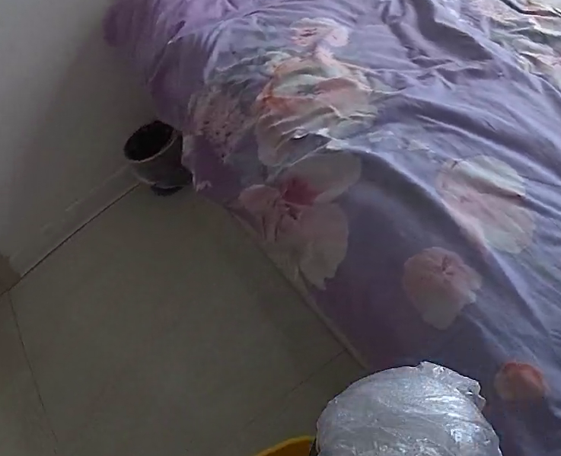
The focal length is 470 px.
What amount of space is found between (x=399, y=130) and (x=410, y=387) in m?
0.49

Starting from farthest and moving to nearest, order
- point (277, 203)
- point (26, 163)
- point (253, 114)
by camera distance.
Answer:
point (26, 163) → point (253, 114) → point (277, 203)

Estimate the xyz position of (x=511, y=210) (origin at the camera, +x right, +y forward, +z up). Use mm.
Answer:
(236, 444, 25)

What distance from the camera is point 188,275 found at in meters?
1.11

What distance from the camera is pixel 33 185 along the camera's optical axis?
1.14m

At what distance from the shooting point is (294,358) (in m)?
0.92

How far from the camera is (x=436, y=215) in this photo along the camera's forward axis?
44.6 centimetres

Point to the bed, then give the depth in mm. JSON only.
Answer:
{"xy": [522, 139], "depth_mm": 517}

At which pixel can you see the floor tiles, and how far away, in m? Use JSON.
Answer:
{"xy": [102, 328], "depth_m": 1.076}

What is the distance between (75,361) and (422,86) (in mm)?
956

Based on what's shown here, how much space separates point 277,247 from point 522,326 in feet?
1.06

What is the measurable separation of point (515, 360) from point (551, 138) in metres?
0.32

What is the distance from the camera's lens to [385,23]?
2.437 feet

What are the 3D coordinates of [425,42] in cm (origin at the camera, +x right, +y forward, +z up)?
(21.3, 69.7, 31.2)

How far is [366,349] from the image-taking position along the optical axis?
482 millimetres

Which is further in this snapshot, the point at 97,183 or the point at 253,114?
the point at 97,183

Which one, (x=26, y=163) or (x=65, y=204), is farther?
(x=65, y=204)

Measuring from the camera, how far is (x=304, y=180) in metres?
0.55

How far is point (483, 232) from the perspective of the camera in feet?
1.41
